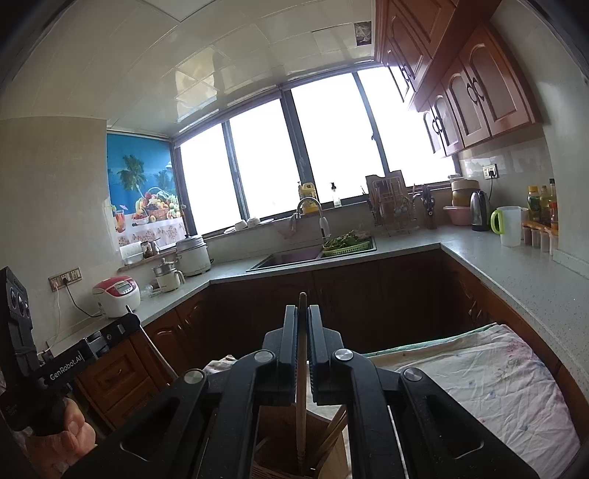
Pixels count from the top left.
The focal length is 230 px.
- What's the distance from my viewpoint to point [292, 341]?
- 8.8cm
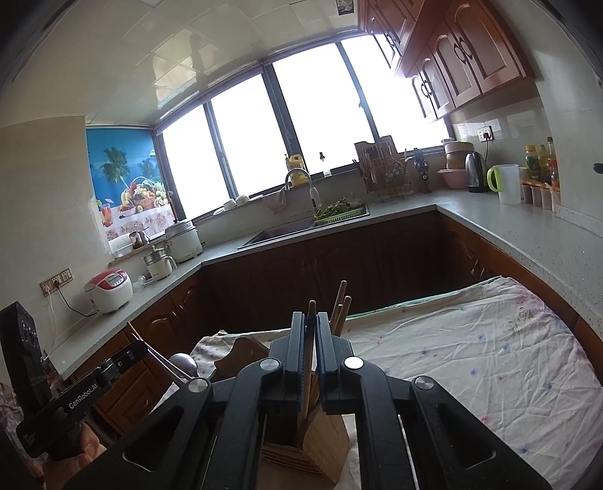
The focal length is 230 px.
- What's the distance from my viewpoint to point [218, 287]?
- 143.1cm
